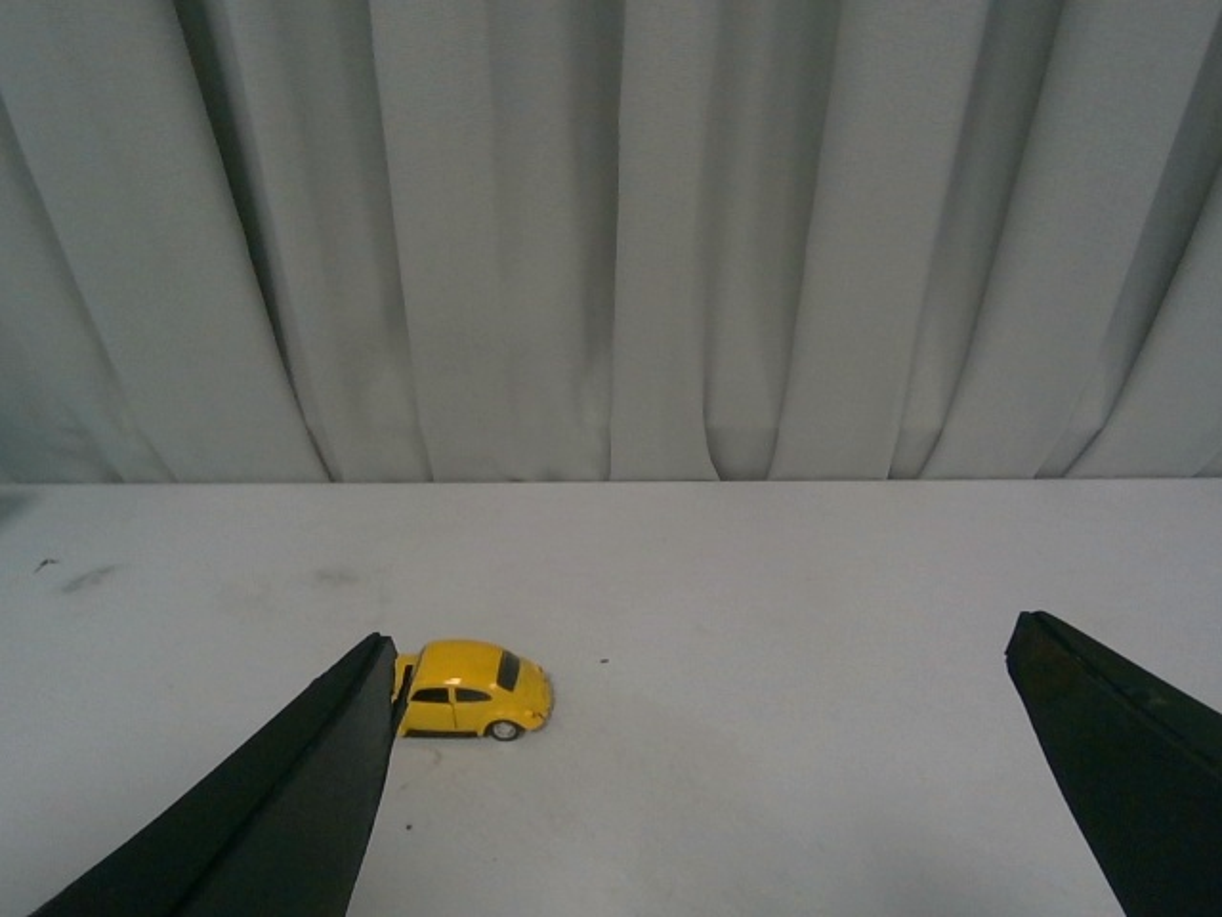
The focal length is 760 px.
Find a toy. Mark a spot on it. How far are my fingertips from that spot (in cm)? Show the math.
Where the fingertips would meet: at (671, 638), depth ~ 10.0 cm
Toy: at (464, 686), depth ~ 36.6 cm
Forward = object depth - fingertip depth = 36.6 - 10.0 = 26.6 cm
Right of the fingertips ~ -7.8 cm
Down from the fingertips ~ 8.3 cm
Total distance = sqrt(forward**2 + right**2 + down**2) = sqrt(26.6**2 + (-7.8)**2 + 8.3**2) = 28.9 cm
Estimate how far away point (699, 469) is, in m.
0.56
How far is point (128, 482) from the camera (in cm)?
56.7
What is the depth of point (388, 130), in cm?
40.6
